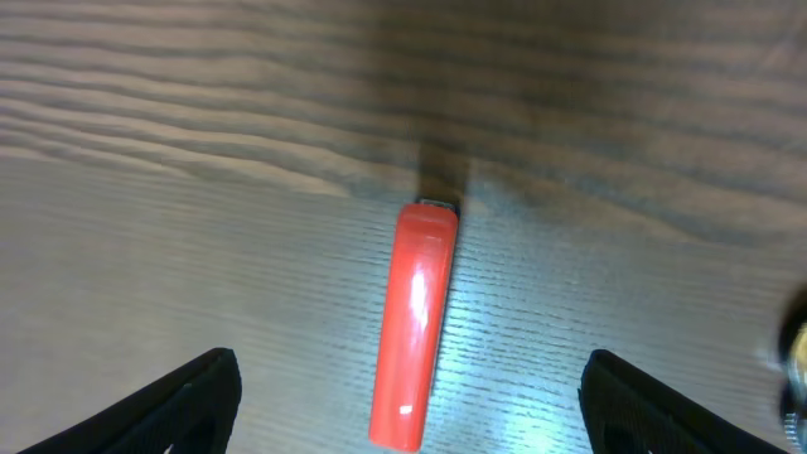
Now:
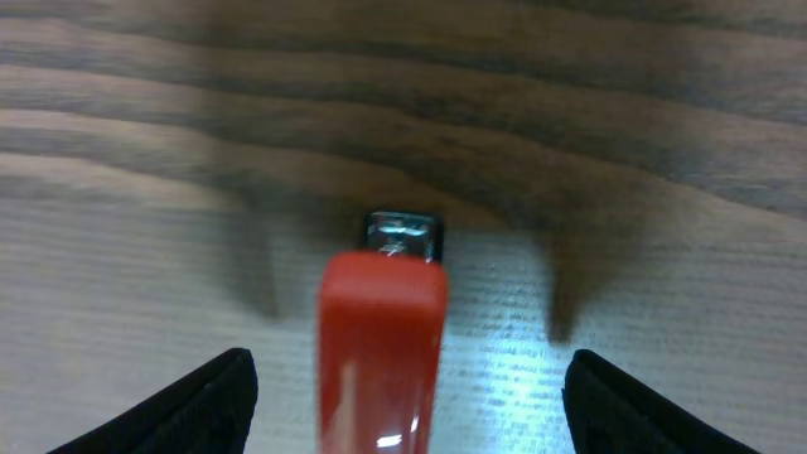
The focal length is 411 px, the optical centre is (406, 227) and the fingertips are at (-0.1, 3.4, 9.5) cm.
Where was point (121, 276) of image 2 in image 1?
[267, 232]
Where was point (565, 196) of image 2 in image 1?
[528, 199]
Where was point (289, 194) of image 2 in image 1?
[376, 188]
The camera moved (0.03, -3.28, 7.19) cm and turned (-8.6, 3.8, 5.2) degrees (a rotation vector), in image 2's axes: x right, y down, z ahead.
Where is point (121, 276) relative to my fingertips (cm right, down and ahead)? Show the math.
Same point in image 1: (267, 232)
Lens distortion: small
Corrected for the turn = (267, 232) rotated by (8.6, -3.8, -5.2) degrees = (233, 184)
Disparity in x = 233 − 121 = 112 px
Pixels from centre = 233 − 406 = -173 px
Depth = (focal length × move right − pixels from centre × move ahead) / disparity = (411 × 0.03 − (-173) × 7.19) / 112 = (12.33 − (-1243.87)) / 112 = 1256.2 / 112 = 11.2 cm
Right of the camera = (x − centre x) × depth / focal length = (121 − 406) × 11.2 / 411 = -7.8 cm
Down from the camera = (y − centre y) × depth / focal length = (276 − 227) × 11.2 / 411 = 1.3 cm
Offset = (right, down, depth) − fingertips = (-7.8, 1.3, 11.2) − (-0.1, 3.4, 9.5) = (-7.7, -2.1, 1.7) cm
Between the fingers? no
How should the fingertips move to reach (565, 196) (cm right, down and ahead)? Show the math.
Same point in image 1: (528, 199)
Lens distortion: small
Corrected for the turn = (528, 199) rotated by (8.6, -3.8, -5.2) degrees = (496, 127)
Disparity in x = 496 − 565 = -69 px
Pixels from centre = 496 − 406 = 90 px
Depth = (focal length × move right − pixels from centre × move ahead) / disparity = (411 × 0.03 − 90 × 7.19) / (-69) = (12.33 − 647.1) / (-69) = -634.77 / (-69) = 9.2 cm
Right of the camera = (x − centre x) × depth / focal length = (565 − 406) × 9.2 / 411 = 3.6 cm
Down from the camera = (y − centre y) × depth / focal length = (196 − 227) × 9.2 / 411 = -0.7 cm
Offset = (right, down, depth) − fingertips = (3.6, -0.7, 9.2) − (-0.1, 3.4, 9.5) = (3.7, -4.1, -0.3) cm
Between the fingers? no
